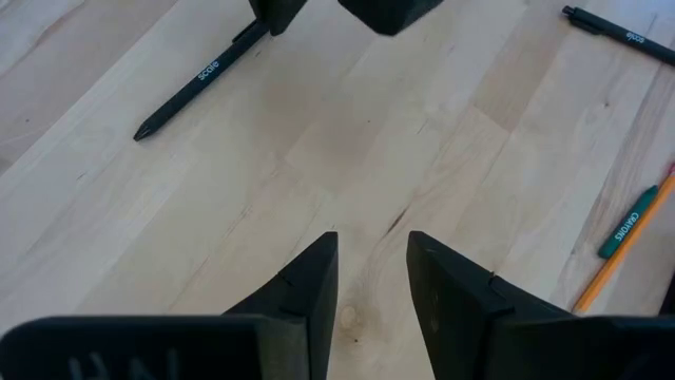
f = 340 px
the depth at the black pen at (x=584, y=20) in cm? 32.2 centimeters.
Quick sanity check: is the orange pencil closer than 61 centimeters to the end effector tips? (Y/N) Y.
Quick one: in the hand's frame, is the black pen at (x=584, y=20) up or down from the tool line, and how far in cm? Up: 10.0 centimeters.
